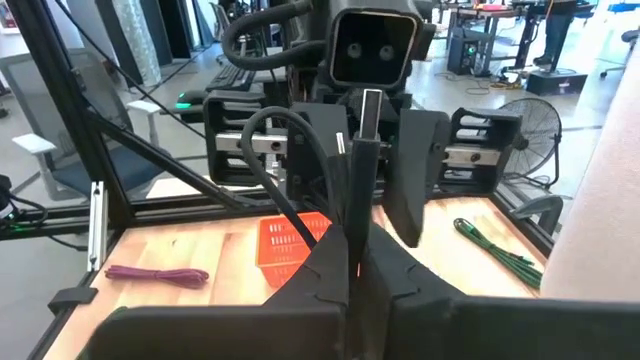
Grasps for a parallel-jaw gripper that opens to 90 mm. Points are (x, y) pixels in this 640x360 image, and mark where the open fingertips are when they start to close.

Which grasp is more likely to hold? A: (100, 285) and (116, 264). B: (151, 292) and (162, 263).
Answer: B

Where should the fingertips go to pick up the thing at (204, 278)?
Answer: [[150, 287], [164, 268]]

